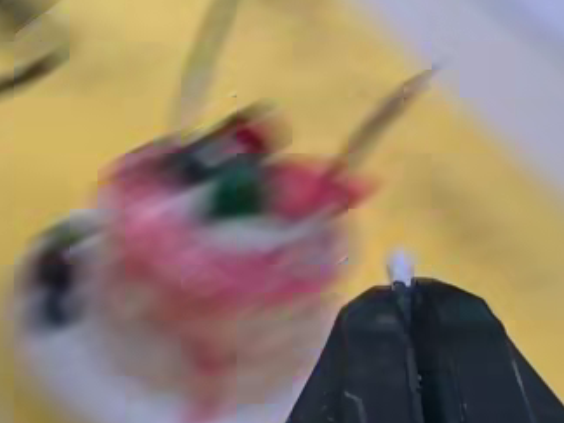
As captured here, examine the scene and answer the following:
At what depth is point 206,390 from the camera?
0.221 metres

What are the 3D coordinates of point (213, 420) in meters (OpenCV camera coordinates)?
(-0.022, 0.067, 0.221)

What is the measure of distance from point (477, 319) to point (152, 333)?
0.160 meters

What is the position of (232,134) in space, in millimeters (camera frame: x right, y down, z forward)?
(-15, -24, 217)

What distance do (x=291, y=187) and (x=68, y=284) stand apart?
0.090 m

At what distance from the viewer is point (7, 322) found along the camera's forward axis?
0.781ft

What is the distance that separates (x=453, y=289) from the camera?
0.089 meters

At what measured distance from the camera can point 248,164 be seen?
0.211m

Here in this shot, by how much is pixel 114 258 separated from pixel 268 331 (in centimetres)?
5.6

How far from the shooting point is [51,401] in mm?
222

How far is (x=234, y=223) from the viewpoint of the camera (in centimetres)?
20.4

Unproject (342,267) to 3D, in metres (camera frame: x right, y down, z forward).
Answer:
(0.019, 0.018, 0.214)

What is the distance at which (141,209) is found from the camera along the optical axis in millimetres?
214

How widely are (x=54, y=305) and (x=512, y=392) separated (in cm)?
19.8

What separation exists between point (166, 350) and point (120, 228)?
0.042 meters

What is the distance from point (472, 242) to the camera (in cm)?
34.5

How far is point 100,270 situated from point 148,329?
0.028 meters

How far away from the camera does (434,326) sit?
79 mm
